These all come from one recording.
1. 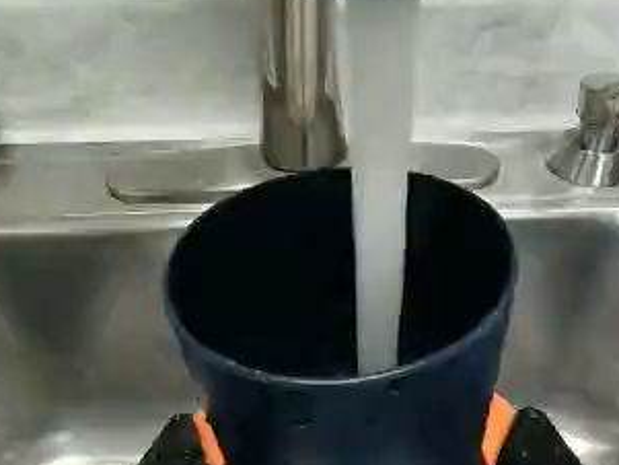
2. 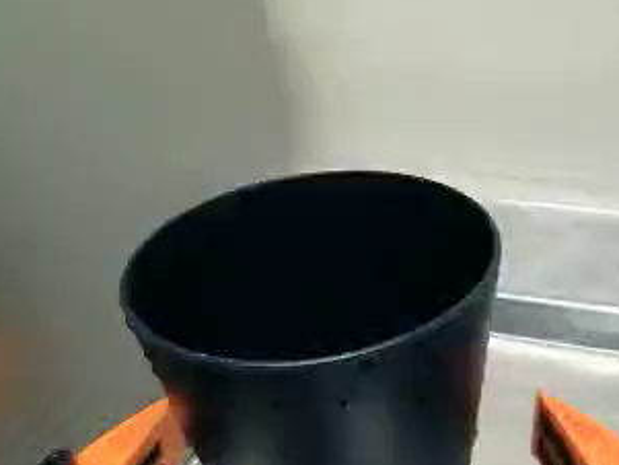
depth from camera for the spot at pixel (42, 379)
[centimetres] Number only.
18.9
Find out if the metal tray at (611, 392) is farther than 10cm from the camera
yes
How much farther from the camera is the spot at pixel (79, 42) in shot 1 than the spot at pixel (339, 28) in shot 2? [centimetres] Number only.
5.1
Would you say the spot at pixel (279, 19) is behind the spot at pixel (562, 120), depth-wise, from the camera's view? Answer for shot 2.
yes
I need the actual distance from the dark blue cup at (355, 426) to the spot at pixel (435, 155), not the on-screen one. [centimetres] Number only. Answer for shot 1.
29.6
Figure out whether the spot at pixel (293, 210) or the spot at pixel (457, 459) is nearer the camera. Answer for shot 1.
spot at pixel (457, 459)
